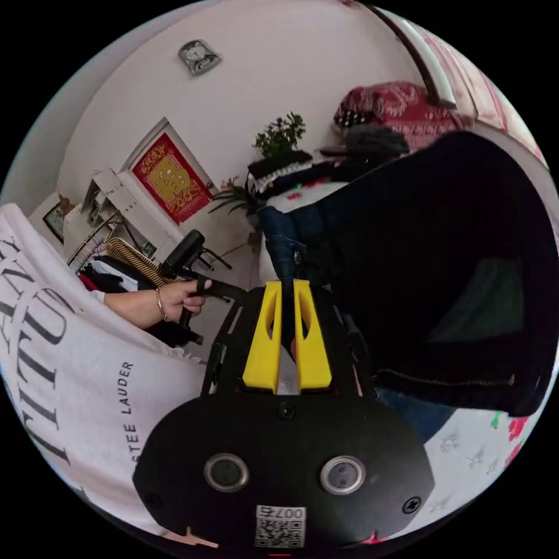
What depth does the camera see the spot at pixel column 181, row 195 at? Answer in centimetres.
179.6 centimetres
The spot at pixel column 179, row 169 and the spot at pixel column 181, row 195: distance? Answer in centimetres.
36.4 centimetres
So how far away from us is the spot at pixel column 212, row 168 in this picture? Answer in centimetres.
150.9 centimetres
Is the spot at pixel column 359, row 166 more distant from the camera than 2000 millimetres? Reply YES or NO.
NO
